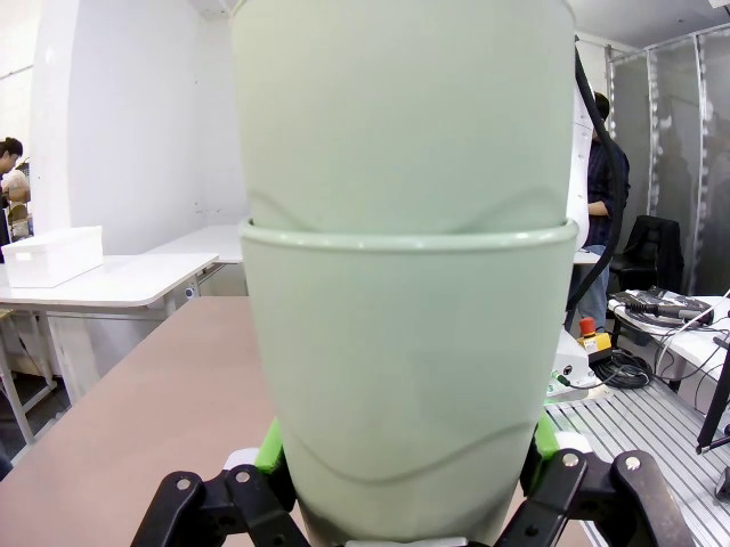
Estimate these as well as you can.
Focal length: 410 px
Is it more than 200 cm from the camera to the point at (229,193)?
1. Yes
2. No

1

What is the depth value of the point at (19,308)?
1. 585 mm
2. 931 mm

2

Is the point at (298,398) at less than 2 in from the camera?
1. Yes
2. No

2

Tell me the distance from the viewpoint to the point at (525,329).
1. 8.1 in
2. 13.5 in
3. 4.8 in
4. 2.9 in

4

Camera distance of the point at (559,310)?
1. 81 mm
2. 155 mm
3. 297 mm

1

